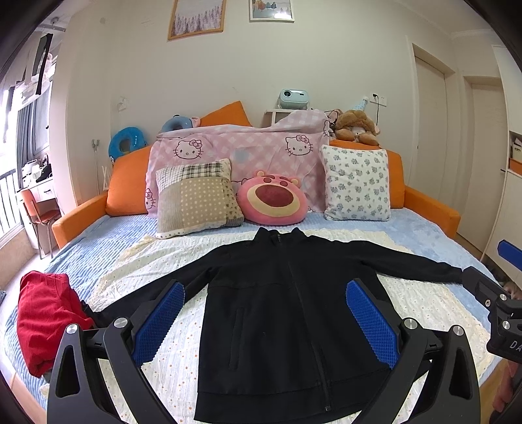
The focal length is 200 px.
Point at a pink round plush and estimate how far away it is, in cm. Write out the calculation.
Location: (269, 199)
Edge pixels: (237, 192), (307, 207)
Apparent span = √((307 − 237)² + (207 − 192)²) = 72 px
Real span ≈ 34.0 cm
Depth = focal length × real span / apparent span = 200 × 34.0 / 72 = 94.4 cm
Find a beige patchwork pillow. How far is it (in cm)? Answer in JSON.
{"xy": [196, 199], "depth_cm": 82.7}
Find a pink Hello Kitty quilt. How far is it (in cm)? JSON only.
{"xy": [287, 147], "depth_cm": 103.6}
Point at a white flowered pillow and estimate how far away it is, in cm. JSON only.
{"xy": [358, 177], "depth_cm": 90.9}
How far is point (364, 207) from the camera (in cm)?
93.6
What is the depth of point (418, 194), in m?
0.99
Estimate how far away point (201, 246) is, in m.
0.74
